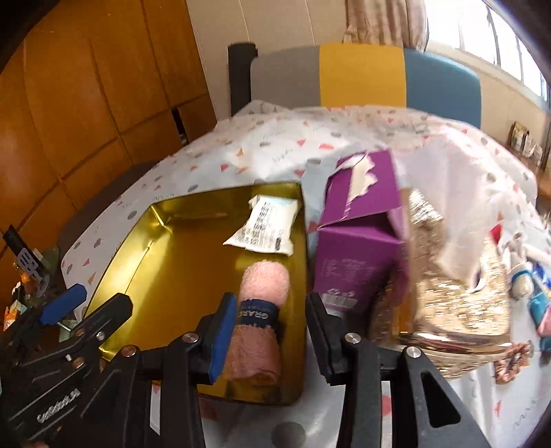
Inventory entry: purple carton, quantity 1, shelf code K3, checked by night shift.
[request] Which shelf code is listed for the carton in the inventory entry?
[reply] The listed shelf code is K3.
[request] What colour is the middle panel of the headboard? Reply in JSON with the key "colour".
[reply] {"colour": "yellow"}
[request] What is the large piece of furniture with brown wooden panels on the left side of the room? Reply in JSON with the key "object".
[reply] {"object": "wardrobe"}
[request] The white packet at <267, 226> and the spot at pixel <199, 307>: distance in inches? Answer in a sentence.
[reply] Measured point to point, the white packet at <267, 226> and the spot at pixel <199, 307> are 5.1 inches apart.
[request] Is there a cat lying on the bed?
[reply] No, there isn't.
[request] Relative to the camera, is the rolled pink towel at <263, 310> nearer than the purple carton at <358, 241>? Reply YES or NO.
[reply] NO
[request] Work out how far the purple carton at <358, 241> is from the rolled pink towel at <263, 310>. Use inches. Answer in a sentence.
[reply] The direct distance between the purple carton at <358, 241> and the rolled pink towel at <263, 310> works out to 4.0 inches.
